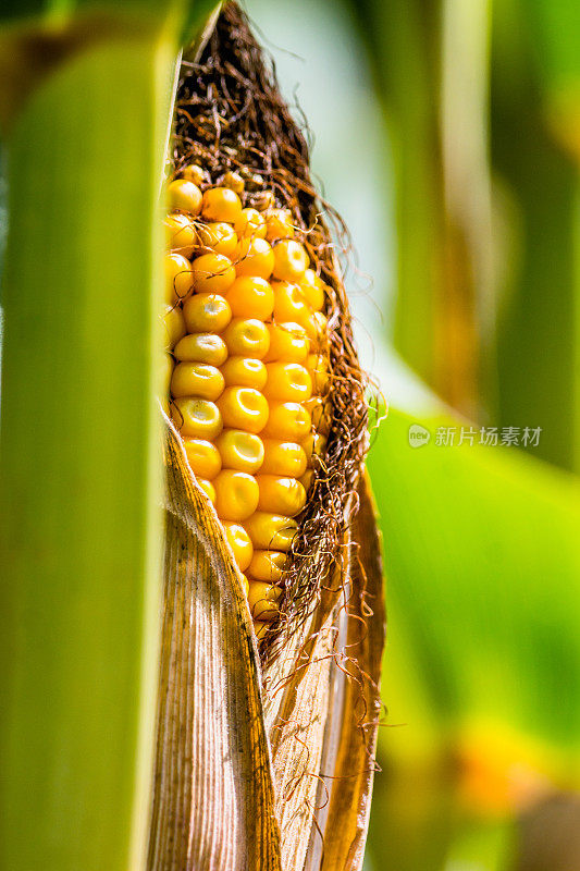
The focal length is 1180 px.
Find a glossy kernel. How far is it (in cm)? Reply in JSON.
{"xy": [197, 381], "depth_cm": 21.5}
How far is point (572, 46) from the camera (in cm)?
32.3
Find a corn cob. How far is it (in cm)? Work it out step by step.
Location: (245, 367)
Edge pixels: (225, 174), (264, 632)
Size in the image = sqrt((264 - 225)^2 + (632 - 174)^2) = 460 px
True size ≈ 8.6 cm
Distance from the camera = focal length * true size / size in the image = 1180 * 8.6 / 460 = 22.1 cm
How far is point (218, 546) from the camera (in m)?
0.202
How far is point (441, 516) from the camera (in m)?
0.300
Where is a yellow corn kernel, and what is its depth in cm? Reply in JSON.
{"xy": [179, 278], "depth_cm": 21.9}
